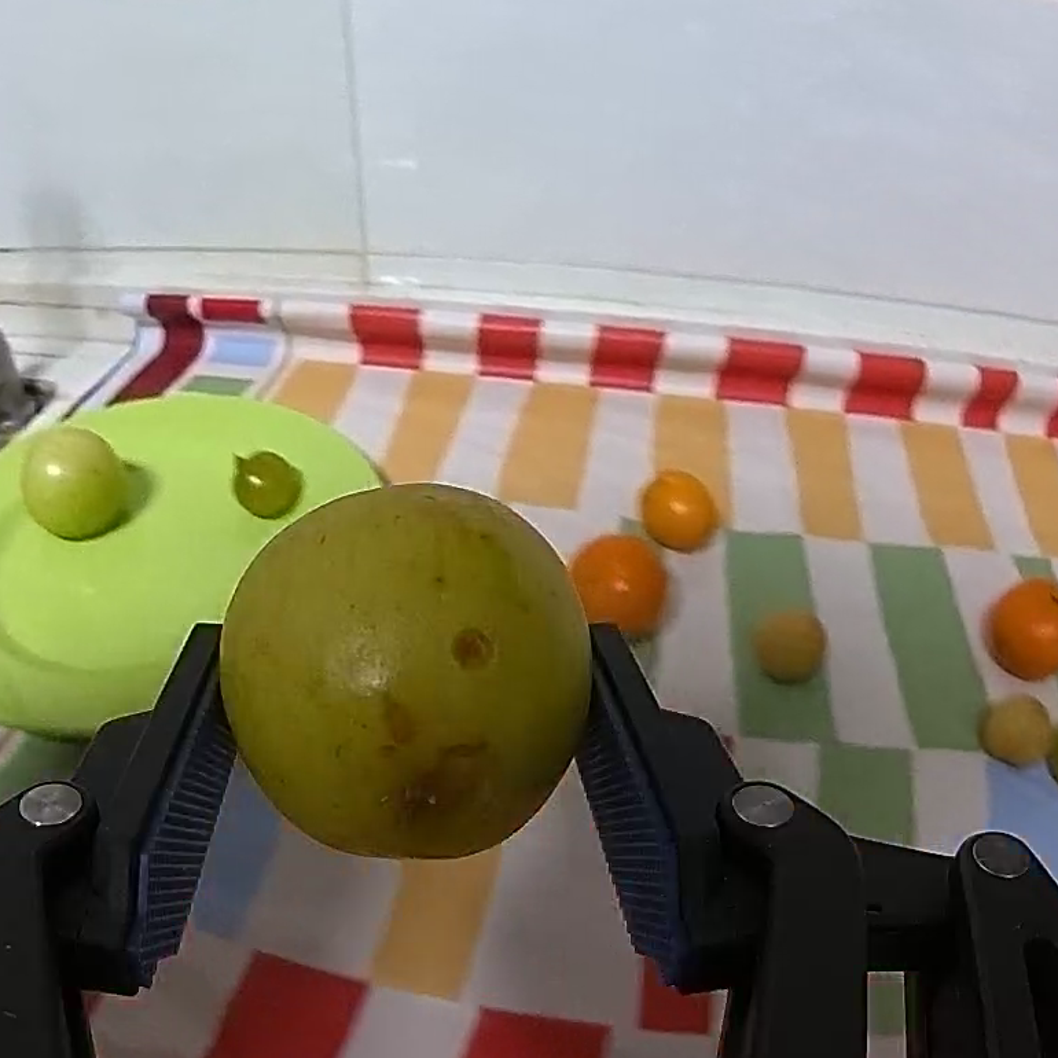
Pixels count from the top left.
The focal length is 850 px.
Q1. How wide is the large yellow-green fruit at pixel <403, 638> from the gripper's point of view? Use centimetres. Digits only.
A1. 4.4

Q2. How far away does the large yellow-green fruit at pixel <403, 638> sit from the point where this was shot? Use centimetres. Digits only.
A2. 8.8

